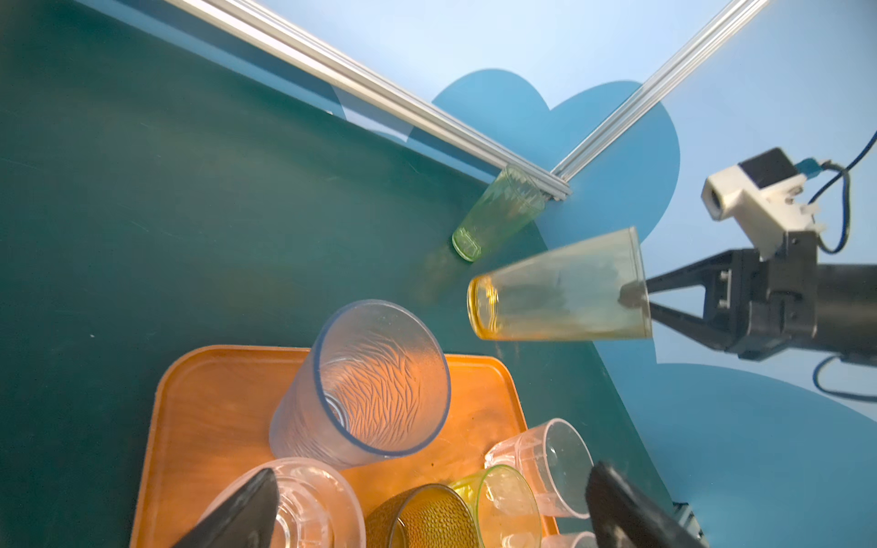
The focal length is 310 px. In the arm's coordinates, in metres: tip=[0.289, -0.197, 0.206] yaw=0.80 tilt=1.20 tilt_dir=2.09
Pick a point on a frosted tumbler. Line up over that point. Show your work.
Frosted tumbler: pixel (552, 297)
Where the gripper would land: (272, 521)
Gap right in the image ~ 0.144 m
Gap up in the image ~ 0.142 m
Image right, in the arm's axes = (cos(yaw), sin(yaw)) = (cos(0.80), sin(0.80)) = (0.697, 0.717)
Image up, in the arm's axes = (-sin(yaw), cos(yaw)) = (-0.717, 0.697)
Move = gap right * image right + gap up * image up = 0.144 * (0.697, 0.717) + 0.142 * (-0.717, 0.697) = (-0.001, 0.202) m
Target = tip + move = (0.289, -0.197) + (-0.001, 0.202) = (0.288, 0.005) m
Distance to move = sqrt((-0.001)**2 + 0.202**2) = 0.202 m
Lined up before moving (within 0.02 m)? 0.202 >= 0.02, so no
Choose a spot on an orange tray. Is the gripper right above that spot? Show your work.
Orange tray: pixel (223, 387)
Where the gripper would land: (272, 521)
Gap right in the image ~ -0.058 m
Gap up in the image ~ 0.078 m
Image right, in the arm's axes = (cos(yaw), sin(yaw)) = (cos(0.80), sin(0.80)) = (0.697, 0.717)
Image up, in the arm's axes = (-sin(yaw), cos(yaw)) = (-0.717, 0.697)
Move = gap right * image right + gap up * image up = -0.058 * (0.697, 0.717) + 0.078 * (-0.717, 0.697) = (-0.096, 0.013) m
Target = tip + move = (0.289, -0.197) + (-0.096, 0.013) = (0.193, -0.184) m
Distance to move = sqrt((-0.096)**2 + 0.013**2) = 0.097 m
Lined up (within 0.02 m)? 0.097 >= 0.02, so no
